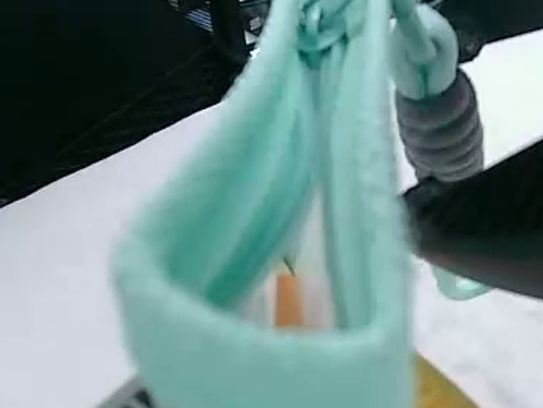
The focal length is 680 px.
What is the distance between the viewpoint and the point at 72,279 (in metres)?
0.442

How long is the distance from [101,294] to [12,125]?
1.129 feet

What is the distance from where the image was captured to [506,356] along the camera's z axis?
0.290 meters

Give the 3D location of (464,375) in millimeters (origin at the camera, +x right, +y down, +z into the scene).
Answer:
(83, 74, 288)

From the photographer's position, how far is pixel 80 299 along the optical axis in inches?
16.67

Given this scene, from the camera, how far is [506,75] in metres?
0.476

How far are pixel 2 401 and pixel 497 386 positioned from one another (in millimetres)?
256

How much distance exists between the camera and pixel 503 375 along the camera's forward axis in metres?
0.282

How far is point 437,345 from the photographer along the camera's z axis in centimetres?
30.6

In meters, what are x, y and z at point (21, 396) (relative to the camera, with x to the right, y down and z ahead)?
(-0.131, 0.102, 0.370)

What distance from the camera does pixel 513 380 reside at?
279 mm

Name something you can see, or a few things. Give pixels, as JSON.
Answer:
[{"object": "pouch", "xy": [275, 354]}]

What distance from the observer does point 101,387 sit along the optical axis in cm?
35.5
